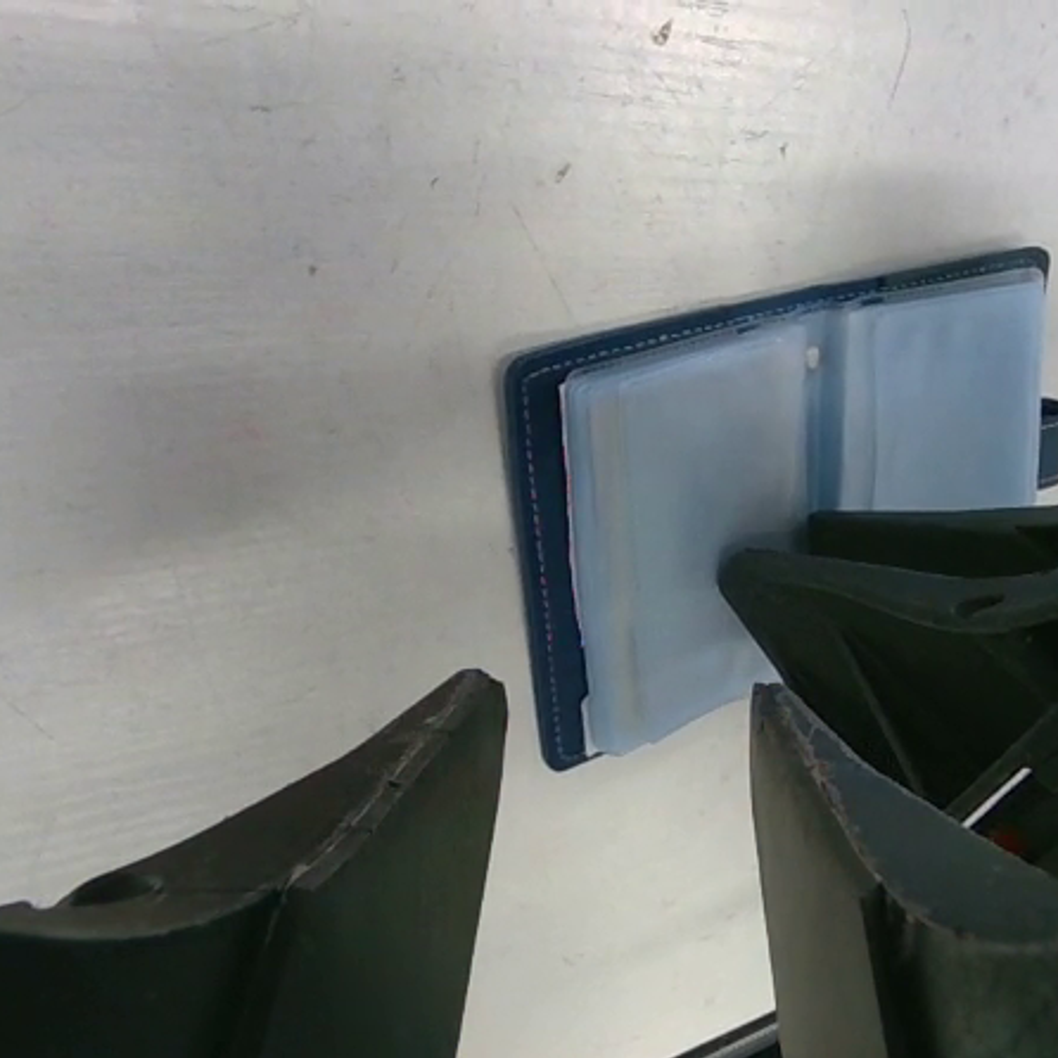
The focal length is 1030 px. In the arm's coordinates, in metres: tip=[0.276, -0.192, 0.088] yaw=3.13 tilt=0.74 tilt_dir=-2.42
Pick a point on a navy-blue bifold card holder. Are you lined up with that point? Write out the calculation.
Navy-blue bifold card holder: at (840, 397)
Spot straight below the gripper: (414, 530)
Error right in the image ≈ 0.107 m
Error up in the image ≈ 0.015 m
Image right, in the arm's axes = (cos(yaw), sin(yaw)) = (cos(3.13), sin(3.13)) = (-1.000, 0.012)
Image up, in the arm's axes = (-sin(yaw), cos(yaw)) = (-0.012, -1.000)
Move = error right × image right + error up × image up = 0.107 × (-1.000, 0.012) + 0.015 × (-0.012, -1.000) = (-0.107, -0.014) m
Goal = tip + move = (0.276, -0.192) + (-0.107, -0.014) = (0.169, -0.206) m
Length of the move = √((-0.107)² + (-0.014)²) = 0.108 m
Lined up (within 0.02 m)? 0.108 ≥ 0.02, so no
